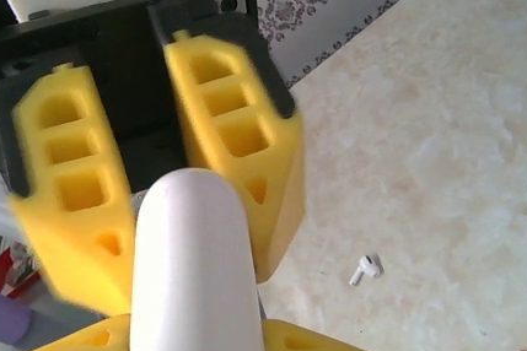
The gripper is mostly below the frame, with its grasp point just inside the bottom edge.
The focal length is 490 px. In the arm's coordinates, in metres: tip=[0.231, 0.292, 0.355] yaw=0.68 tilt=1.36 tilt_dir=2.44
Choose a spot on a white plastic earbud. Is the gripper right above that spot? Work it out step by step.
White plastic earbud: at (369, 266)
Where the gripper would land: (202, 344)
Gap right in the image ≈ -0.065 m, ignoring height (the point only appears right of the landing spot because of the viewpoint)
Gap up in the image ≈ 0.229 m
Image right, in the arm's axes = (cos(yaw), sin(yaw)) = (cos(0.68), sin(0.68)) = (0.778, 0.629)
Image up, in the arm's axes = (-sin(yaw), cos(yaw)) = (-0.629, 0.778)
Move = gap right × image right + gap up × image up = -0.065 × (0.778, 0.629) + 0.229 × (-0.629, 0.778) = (-0.195, 0.137) m
Goal = tip + move = (0.231, 0.292) + (-0.195, 0.137) = (0.036, 0.429) m
Length of the move = √((-0.195)² + 0.137²) = 0.238 m
Lined up (within 0.02 m)? 0.238 ≥ 0.02, so no
